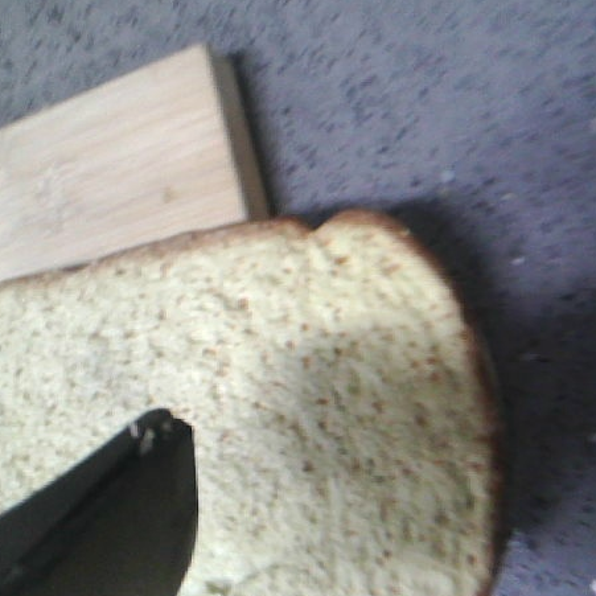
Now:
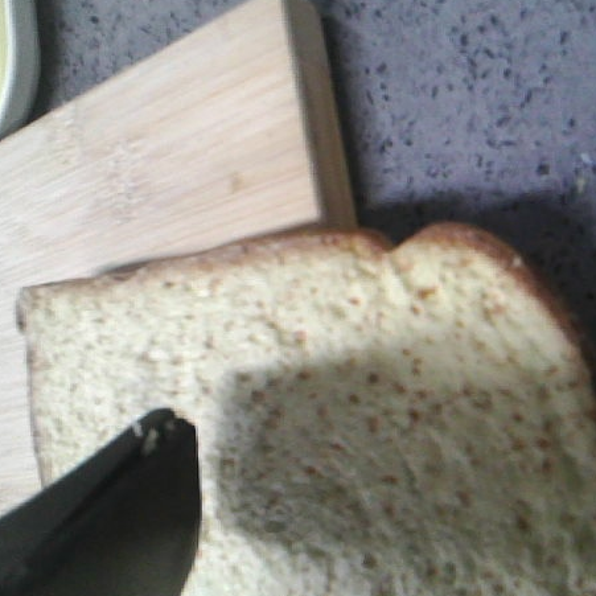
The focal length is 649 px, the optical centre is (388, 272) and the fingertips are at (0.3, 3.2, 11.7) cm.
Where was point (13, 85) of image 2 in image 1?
out of view
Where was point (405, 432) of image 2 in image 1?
[331, 365]
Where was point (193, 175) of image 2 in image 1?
[126, 190]
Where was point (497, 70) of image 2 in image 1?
[377, 114]
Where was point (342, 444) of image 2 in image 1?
[282, 381]
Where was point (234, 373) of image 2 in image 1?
[186, 337]
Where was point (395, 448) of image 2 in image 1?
[324, 377]
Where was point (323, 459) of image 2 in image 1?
[266, 395]
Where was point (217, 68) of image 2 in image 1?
[147, 104]
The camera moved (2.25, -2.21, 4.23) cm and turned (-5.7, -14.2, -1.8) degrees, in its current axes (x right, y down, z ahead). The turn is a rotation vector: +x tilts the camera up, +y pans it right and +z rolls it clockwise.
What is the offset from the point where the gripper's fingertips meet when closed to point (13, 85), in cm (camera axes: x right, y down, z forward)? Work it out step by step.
Same point in image 1: out of view, so can't triangulate
Depth ≈ 21.1 cm
Right of the camera ≈ -12.0 cm
Down from the camera ≈ -6.0 cm
From the fingertips = (right, down, depth) - fingertips = (-12.0, -6.0, 21.1) - (0.3, 3.2, 11.7) = (-12.3, -9.2, 9.4) cm
Between the fingers? no
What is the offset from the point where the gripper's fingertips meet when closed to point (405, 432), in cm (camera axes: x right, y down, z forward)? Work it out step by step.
Same point in image 1: (331, 365)
Lens distortion: small
Without the rotation = (331, 365) rotated by (5.7, 14.2, 1.8) degrees = (491, 301)
Parallax in y = 301 - 432 = -131 px
Pixels from centre = 301 - 272 = 29 px
Depth = (focal length · move down - pixels from centre · move ahead) / parallax = (649 · (-2.21) - 29 · 4.23) / (-131) = (-1434.29 - 122.67) / (-131) = -1556.96 / (-131) = 11.9 cm
Right of the camera = (x - centre x) · depth / focal length = (405 - 388) · 11.9 / 649 = 0.3 cm
Down from the camera = (y - centre y) · depth / focal length = (432 - 272) · 11.9 / 649 = 2.9 cm
From the fingertips = (right, down, depth) - fingertips = (0.3, 2.9, 11.9) - (0.3, 3.2, 11.7) = (0.0, -0.3, 0.2) cm
Between the fingers? yes
